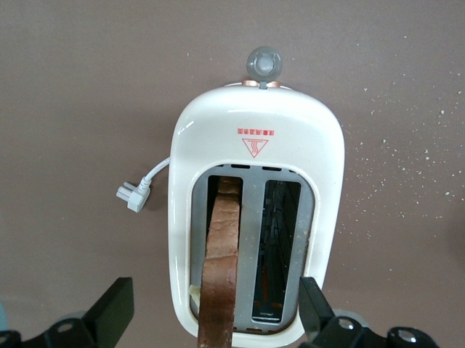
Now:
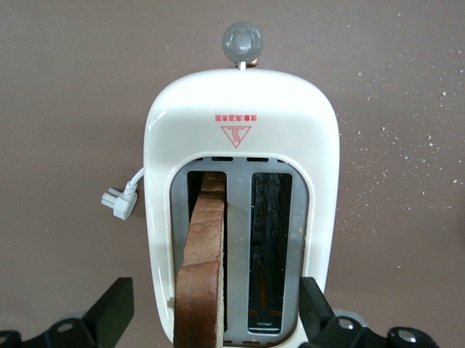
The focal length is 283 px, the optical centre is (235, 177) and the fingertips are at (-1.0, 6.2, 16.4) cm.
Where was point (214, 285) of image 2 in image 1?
[234, 276]
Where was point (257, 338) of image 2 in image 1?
[259, 326]
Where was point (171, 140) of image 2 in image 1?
[196, 147]
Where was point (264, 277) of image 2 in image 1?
[266, 272]
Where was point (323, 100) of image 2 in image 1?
[333, 120]
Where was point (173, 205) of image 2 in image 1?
[193, 205]
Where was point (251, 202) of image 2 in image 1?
[262, 205]
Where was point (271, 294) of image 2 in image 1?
[273, 288]
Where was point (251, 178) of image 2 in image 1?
[265, 185]
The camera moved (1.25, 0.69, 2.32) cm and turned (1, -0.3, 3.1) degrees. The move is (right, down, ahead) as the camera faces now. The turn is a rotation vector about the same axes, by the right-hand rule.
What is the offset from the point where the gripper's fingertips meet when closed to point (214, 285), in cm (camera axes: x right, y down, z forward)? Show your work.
In image 1: (234, 276)
Lens distortion: small
Without the rotation = (234, 276) rotated by (-1, 0.3, -3.1) degrees = (241, 281)
Parallax in x = 241 - 214 = 27 px
Pixels from centre = 241 - 235 = 6 px
Depth = (focal length * move right - pixels from centre * move ahead) / parallax = (283 * 1.25 - 6 * 2.32) / 27 = (353.75 - 13.92) / 27 = 339.83 / 27 = 12.6 cm
Right of the camera = (x - centre x) * depth / focal length = (214 - 235) * 12.6 / 283 = -0.9 cm
Down from the camera = (y - centre y) * depth / focal length = (285 - 177) * 12.6 / 283 = 4.8 cm
From the fingertips = (right, down, depth) - fingertips = (-0.9, 4.8, 12.6) - (-1.0, 6.2, 16.4) = (0.1, -1.4, -3.8) cm
Is that point where the fingertips would close? maybe
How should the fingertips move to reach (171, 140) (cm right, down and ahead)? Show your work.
In image 1: (196, 147)
Lens distortion: small
Without the rotation = (196, 147) rotated by (-1, 0.3, -3.1) degrees = (196, 154)
Parallax in x = 196 - 171 = 25 px
Pixels from centre = 196 - 235 = -39 px
Depth = (focal length * move right - pixels from centre * move ahead) / parallax = (283 * 1.25 - (-39) * 2.32) / 25 = (353.75 - (-90.48)) / 25 = 444.23 / 25 = 17.8 cm
Right of the camera = (x - centre x) * depth / focal length = (171 - 235) * 17.8 / 283 = -4.0 cm
Down from the camera = (y - centre y) * depth / focal length = (140 - 177) * 17.8 / 283 = -2.3 cm
From the fingertips = (right, down, depth) - fingertips = (-4.0, -2.3, 17.8) - (-1.0, 6.2, 16.4) = (-3.0, -8.5, 1.4) cm
Is that point where the fingertips would close? no
